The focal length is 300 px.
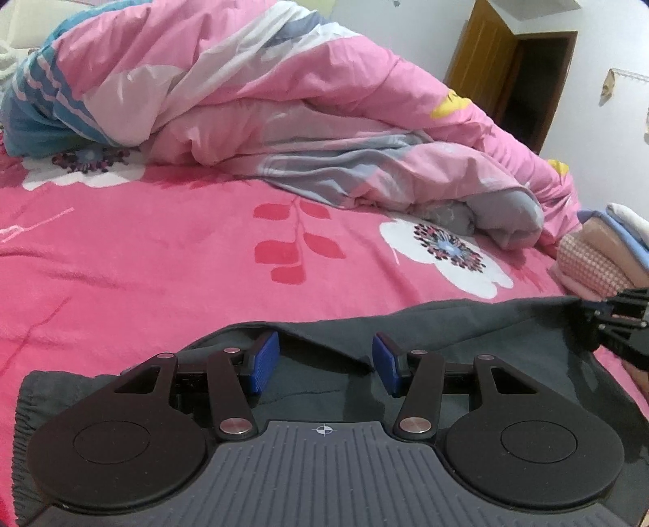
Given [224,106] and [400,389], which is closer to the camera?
[400,389]

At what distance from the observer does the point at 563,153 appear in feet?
4.661

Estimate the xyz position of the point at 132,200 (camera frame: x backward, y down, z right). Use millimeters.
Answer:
(-279, -72, -212)

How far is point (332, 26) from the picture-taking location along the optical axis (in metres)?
0.342

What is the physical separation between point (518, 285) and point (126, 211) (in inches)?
22.11

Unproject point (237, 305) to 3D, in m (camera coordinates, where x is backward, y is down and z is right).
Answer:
(-0.206, 0.028, -0.062)

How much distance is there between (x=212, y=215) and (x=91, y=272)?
0.508 feet

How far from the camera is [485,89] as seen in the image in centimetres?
201.0

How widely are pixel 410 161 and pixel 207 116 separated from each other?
302mm

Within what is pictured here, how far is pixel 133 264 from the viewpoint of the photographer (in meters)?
0.199

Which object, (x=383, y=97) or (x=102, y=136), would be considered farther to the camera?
(x=383, y=97)

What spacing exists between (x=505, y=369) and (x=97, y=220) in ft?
1.051

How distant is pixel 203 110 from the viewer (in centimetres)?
31.9

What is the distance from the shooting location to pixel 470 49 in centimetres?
171.5

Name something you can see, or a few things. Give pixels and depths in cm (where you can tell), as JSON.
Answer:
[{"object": "bed", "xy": [162, 259], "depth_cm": 21.8}, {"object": "rumpled pink quilt", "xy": [284, 105], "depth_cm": 36.4}, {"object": "garment", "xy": [467, 324]}]

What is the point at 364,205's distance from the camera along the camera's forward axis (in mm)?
475

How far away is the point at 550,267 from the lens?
23.05 inches

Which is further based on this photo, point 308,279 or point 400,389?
point 308,279
